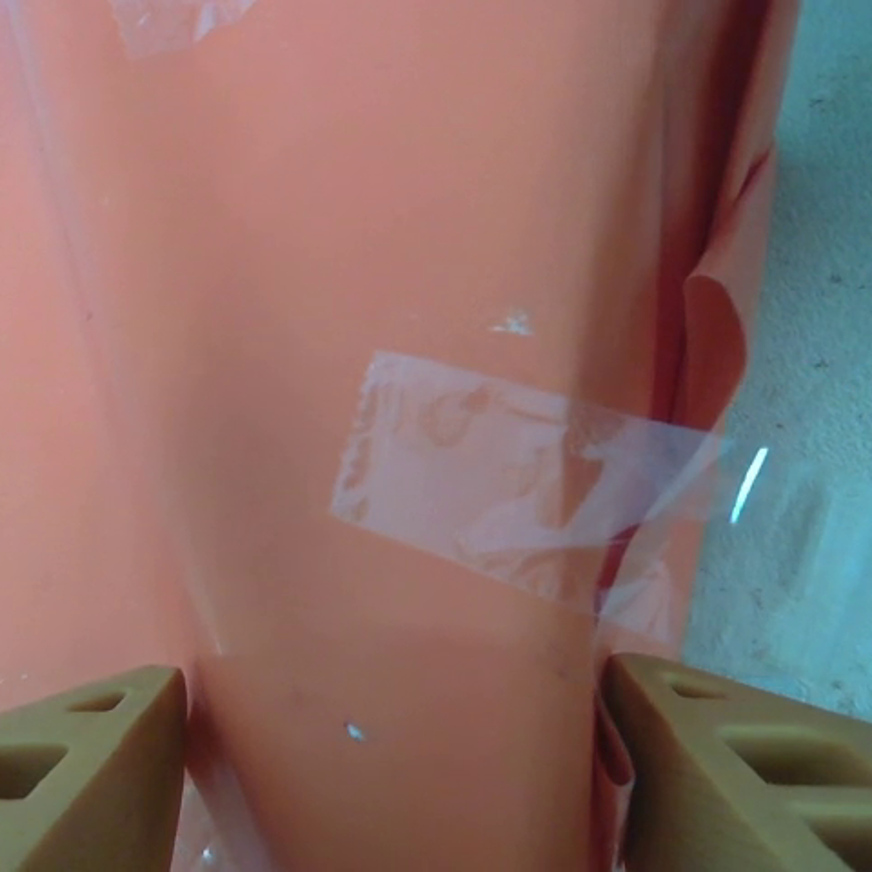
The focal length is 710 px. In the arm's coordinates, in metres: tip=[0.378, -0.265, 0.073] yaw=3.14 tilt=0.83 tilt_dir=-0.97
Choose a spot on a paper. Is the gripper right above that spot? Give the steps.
Paper: at (356, 364)
Spot straight below the gripper: (389, 689)
Offset right in the picture ≈ 0.007 m (measured parallel to the ground, though from here the point appears left of the landing spot)
Offset up in the picture ≈ 0.039 m
Picture right, in the arm's axes = (cos(yaw), sin(yaw)) = (cos(3.14), sin(3.14)) = (-1.000, 0.002)
Picture up, in the arm's axes = (-sin(yaw), cos(yaw)) = (-0.002, -1.000)
Move = offset right * picture right + offset up * picture up = 0.007 * (-1.000, 0.002) + 0.039 * (-0.002, -1.000) = (-0.007, -0.039) m
Goal = tip + move = (0.378, -0.265) + (-0.007, -0.039) = (0.371, -0.304) m
Length of the move = sqrt((-0.007)^2 + (-0.039)^2) = 0.040 m
Lined up (within 0.02 m)? 0.040 >= 0.02, so no
